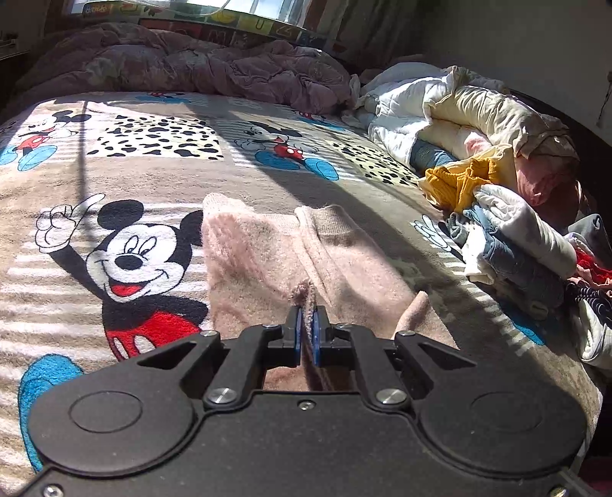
In three-dimensional space, how far apart are the point at <342, 186> and the point at <284, 163>? Tell me briefly. -> Best guess: 4.9 inches.
Would you say the point at <188, 313> lies more than 4.1 inches from where the camera is? (yes/no) -> yes
Depth to the point at <69, 242>, please. Tell me briefly. -> Looks like 8.8 inches.
